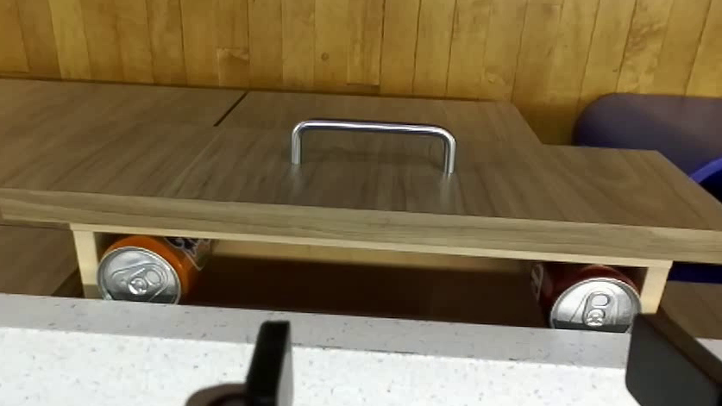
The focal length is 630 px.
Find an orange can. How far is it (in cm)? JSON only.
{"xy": [150, 265], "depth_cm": 38.8}
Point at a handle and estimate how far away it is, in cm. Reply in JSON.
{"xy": [311, 125], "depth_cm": 40.8}
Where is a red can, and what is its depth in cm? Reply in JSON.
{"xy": [587, 295], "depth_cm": 37.6}
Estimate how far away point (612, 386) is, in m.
0.343
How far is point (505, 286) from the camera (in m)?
0.467
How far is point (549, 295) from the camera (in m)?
0.388
